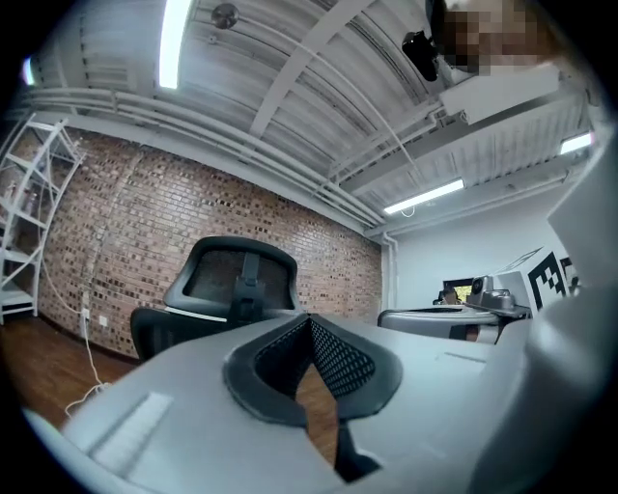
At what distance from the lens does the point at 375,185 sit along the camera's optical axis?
2192 millimetres

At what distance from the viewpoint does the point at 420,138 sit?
1.426 m

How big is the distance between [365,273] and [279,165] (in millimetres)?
2624

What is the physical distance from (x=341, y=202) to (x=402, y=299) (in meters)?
2.406

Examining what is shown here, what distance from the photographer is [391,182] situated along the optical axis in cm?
234.0

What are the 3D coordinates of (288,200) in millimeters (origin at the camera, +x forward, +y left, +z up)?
(2143, 318, 684)

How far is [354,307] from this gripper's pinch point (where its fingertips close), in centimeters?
284.4

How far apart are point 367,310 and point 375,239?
169.1cm

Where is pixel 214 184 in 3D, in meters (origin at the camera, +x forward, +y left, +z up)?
(1.508, 1.138, 0.731)

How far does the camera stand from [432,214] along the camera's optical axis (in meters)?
2.408

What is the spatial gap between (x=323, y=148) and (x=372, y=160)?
28.26 inches

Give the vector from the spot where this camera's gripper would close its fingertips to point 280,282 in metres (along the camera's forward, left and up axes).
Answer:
(0.283, 0.087, -0.050)

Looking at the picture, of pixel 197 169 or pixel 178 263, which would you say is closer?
pixel 178 263

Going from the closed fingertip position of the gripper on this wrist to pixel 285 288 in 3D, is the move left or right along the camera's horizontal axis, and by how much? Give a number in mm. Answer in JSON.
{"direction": "left", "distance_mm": 75}

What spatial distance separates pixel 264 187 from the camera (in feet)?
6.290

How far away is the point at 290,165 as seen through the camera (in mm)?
1874

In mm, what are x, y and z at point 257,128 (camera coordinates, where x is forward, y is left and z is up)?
(1342, 587, 1322)

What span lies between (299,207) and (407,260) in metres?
2.600

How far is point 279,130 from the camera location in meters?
1.624

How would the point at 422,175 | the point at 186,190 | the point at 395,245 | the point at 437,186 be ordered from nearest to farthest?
the point at 186,190, the point at 437,186, the point at 422,175, the point at 395,245

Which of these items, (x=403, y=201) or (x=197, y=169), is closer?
(x=197, y=169)

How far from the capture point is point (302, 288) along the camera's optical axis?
198.3 centimetres

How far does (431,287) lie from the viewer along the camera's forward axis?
2.375m

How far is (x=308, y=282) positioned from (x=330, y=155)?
1.917m

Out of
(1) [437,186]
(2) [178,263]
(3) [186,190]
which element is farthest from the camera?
(1) [437,186]

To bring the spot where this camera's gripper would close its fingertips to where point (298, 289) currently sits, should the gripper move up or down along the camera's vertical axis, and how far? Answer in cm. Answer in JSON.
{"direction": "down", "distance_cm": 56.1}

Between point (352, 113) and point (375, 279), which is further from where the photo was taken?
point (375, 279)
